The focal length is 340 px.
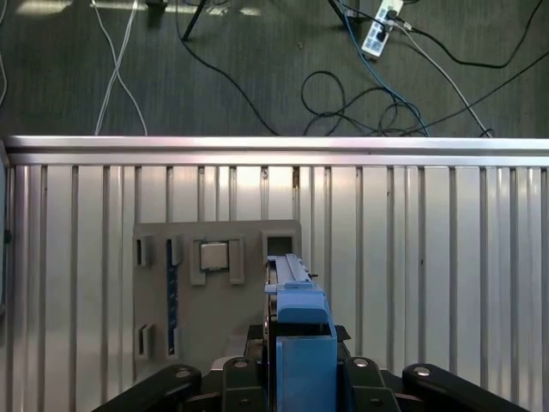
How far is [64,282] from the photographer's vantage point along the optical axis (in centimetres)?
42.5

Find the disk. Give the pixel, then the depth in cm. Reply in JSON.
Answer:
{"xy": [296, 336], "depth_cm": 12.4}

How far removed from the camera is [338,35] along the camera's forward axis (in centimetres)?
128.7

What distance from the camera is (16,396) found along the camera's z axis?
0.42 metres

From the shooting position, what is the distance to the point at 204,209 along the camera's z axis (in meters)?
0.43

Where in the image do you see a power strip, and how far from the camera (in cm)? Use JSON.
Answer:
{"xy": [377, 29], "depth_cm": 126.0}

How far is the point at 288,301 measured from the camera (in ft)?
0.43

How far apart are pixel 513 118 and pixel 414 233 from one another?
1210mm

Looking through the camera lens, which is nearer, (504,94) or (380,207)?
(380,207)

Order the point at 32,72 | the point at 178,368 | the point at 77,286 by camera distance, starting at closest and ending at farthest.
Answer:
1. the point at 178,368
2. the point at 77,286
3. the point at 32,72

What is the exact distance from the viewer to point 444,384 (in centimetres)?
10.3

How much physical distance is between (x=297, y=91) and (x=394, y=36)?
16.93 inches

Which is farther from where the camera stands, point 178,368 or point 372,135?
point 372,135

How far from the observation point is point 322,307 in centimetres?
12.6

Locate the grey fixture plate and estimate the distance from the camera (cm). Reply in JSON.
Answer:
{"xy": [215, 284], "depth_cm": 41.7}

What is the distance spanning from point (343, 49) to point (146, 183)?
1.12 metres

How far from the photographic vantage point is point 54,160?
1.407ft

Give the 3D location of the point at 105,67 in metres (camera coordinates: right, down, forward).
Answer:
(-0.636, -0.542, 1.283)

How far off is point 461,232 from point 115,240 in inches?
17.32

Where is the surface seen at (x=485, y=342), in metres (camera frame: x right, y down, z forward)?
(0.271, 0.168, 0.429)
